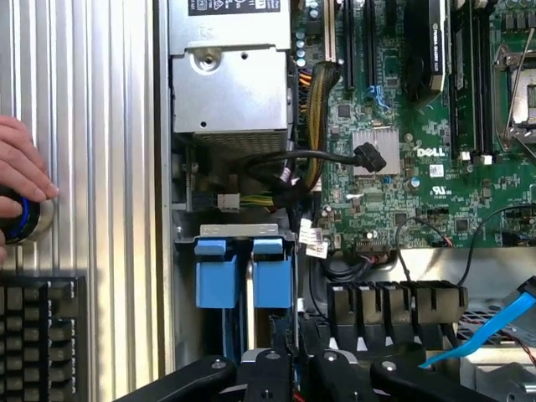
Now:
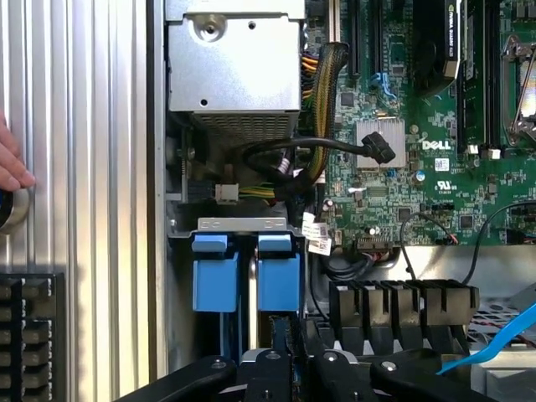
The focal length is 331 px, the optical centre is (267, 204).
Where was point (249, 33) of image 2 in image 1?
[242, 62]
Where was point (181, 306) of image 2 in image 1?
[188, 304]
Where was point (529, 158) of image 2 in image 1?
[523, 163]
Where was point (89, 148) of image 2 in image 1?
[106, 162]
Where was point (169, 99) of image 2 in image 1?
[173, 122]
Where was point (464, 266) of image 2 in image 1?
[460, 268]
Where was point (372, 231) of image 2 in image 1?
[369, 235]
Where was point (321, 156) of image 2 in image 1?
[315, 166]
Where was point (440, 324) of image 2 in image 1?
[430, 322]
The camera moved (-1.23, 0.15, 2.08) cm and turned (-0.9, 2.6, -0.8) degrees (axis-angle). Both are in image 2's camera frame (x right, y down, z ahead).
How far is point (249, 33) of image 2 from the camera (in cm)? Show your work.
In image 1: (242, 62)
Lens distortion: small
Corrected for the turn = (242, 62) rotated by (0.9, -2.6, 0.8) degrees = (229, 55)
Parallax in y = 55 - 33 = 22 px
Pixels from centre = 55 - 204 = -149 px
Depth = (focal length * move down - pixels from centre * move ahead) / parallax = (331 * 0.15 - (-149) * 2.08) / 22 = (49.65 - (-309.92)) / 22 = 359.57 / 22 = 16.3 cm
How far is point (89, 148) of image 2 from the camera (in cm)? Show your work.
In image 1: (106, 162)
Lens distortion: small
Corrected for the turn = (106, 162) rotated by (0.9, -2.6, 0.8) degrees = (87, 153)
Parallax in y = 153 - 148 = 5 px, too small to triangulate
Estimated depth ≈ 32.7 cm
